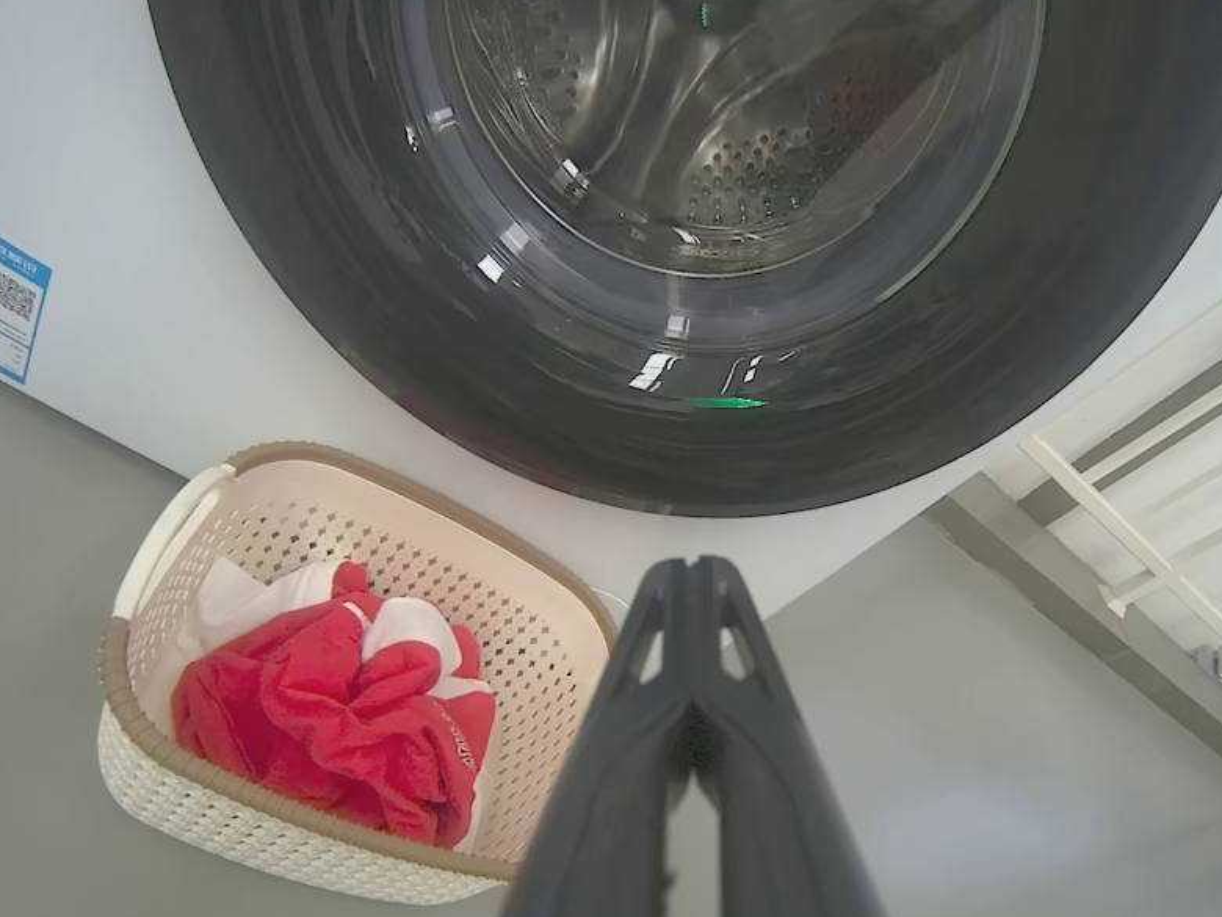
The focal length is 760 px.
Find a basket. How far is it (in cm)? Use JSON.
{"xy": [295, 505], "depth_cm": 49.2}
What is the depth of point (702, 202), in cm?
42.9
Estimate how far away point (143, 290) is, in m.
0.437
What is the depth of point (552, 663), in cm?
54.5
